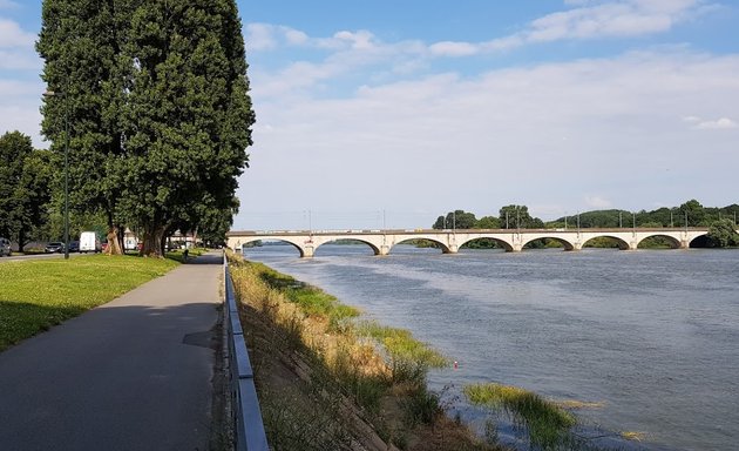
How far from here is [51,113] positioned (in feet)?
124

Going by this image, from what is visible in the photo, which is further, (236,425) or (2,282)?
(2,282)

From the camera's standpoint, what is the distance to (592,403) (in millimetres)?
13891

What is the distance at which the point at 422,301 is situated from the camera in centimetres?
3488

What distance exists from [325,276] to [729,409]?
46.7m

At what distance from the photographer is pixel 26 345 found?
36.4ft

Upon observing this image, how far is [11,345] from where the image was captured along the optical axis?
11016 mm

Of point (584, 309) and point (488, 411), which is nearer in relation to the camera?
point (488, 411)

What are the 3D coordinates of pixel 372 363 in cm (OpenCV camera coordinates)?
(7, 331, 1602)

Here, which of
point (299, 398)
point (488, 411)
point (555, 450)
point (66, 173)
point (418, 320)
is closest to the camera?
point (299, 398)

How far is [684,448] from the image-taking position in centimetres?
1121

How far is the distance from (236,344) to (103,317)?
1034 cm

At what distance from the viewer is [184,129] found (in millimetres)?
35594

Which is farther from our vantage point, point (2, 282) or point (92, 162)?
point (92, 162)

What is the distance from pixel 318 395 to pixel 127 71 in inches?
1290

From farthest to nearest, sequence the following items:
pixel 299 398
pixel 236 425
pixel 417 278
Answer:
pixel 417 278 → pixel 299 398 → pixel 236 425

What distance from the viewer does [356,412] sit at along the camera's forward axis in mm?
10297

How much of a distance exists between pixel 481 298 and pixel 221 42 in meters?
22.0

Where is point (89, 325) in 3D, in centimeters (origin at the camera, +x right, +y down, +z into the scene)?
(-567, 203, 1352)

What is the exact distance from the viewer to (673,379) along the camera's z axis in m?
15.9

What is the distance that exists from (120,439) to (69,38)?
123 ft

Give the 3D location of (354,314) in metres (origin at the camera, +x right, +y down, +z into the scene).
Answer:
(-0.61, 3.67, 27.62)

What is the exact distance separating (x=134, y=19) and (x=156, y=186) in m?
9.28
